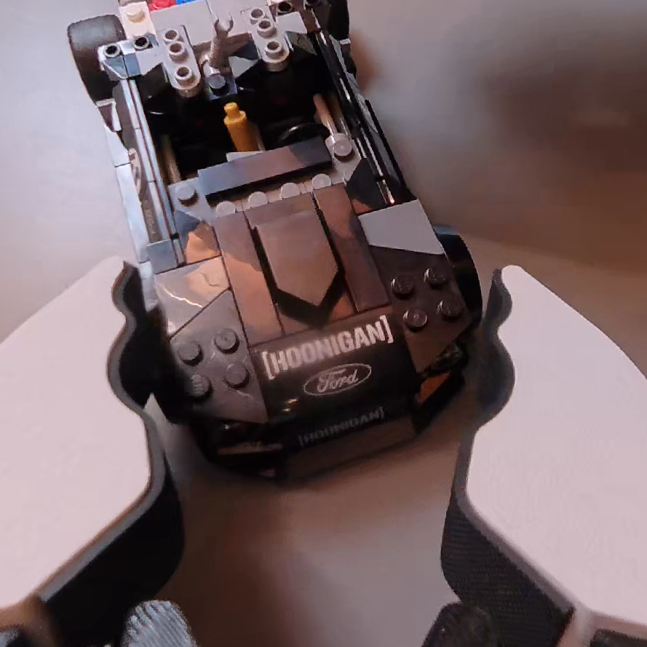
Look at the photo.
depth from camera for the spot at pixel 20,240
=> 0.165 metres.
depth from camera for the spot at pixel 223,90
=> 0.152 metres.
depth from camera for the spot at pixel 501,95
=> 0.183 metres.
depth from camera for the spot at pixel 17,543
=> 0.066 metres.
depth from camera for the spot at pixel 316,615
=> 0.135 metres.
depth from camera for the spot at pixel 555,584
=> 0.064 metres.
